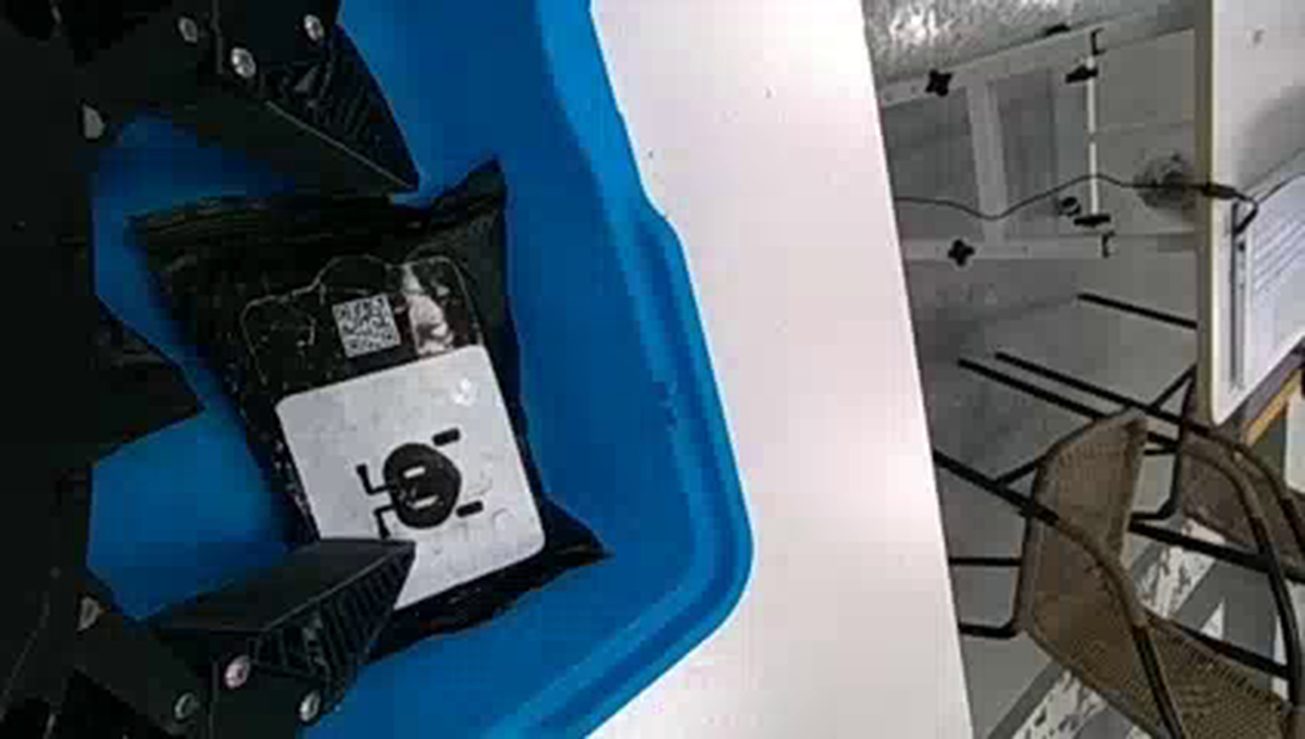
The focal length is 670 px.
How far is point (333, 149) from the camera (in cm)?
14.4
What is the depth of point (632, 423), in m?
0.20
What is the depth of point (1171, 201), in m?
1.13
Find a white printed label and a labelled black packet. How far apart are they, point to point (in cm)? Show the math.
White printed label: at (401, 438), depth ≈ 17.8 cm
Labelled black packet: at (241, 254), depth ≈ 16.6 cm
Offset in the image plane ≈ 5.9 cm
Depth offset = 17.8 - 16.6 = 1.2 cm
Total distance = sqrt(offset in the image plane^2 + depth offset^2) = sqrt(5.9^2 + 1.2^2) = 6.0 cm
